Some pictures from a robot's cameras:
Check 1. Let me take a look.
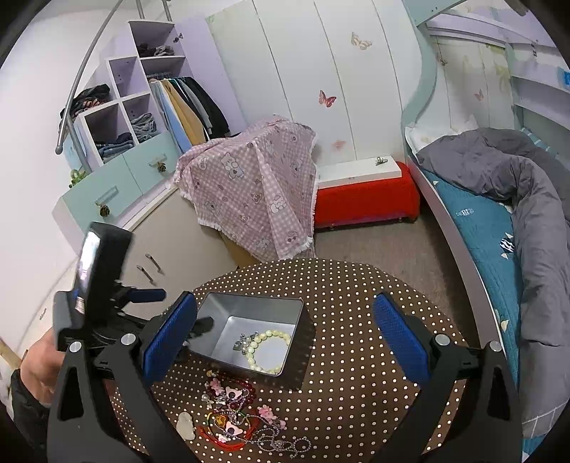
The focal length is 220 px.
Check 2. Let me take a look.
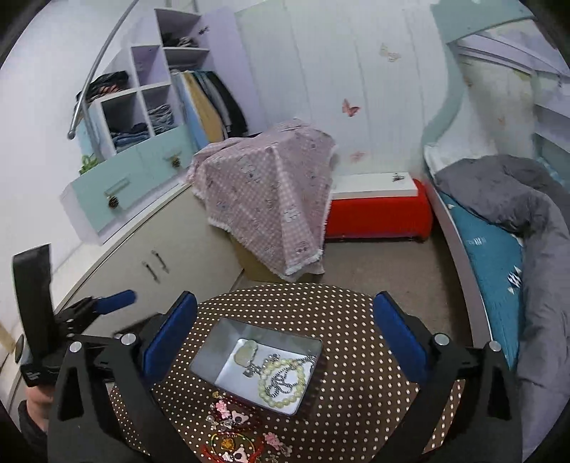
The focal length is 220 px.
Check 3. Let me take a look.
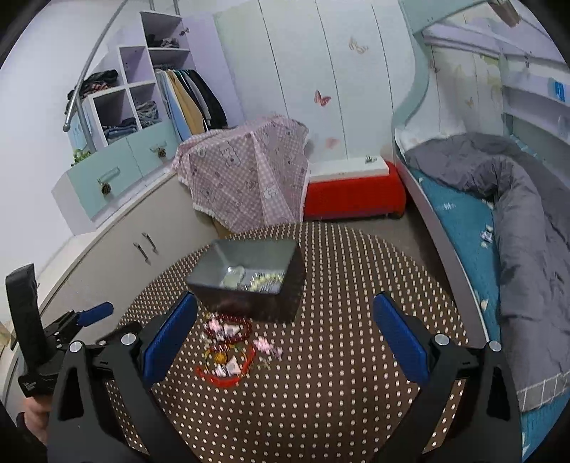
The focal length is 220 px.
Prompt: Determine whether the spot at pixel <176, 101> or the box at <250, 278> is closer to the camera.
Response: The box at <250, 278>.

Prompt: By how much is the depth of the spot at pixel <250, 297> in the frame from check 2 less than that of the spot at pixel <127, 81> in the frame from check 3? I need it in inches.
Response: 19.0 in.

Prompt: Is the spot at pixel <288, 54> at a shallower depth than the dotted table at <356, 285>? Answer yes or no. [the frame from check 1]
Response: No.

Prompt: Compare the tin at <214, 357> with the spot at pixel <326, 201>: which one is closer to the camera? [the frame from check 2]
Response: The tin at <214, 357>.

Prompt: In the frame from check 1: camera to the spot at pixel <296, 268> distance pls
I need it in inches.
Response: 14.4 in.

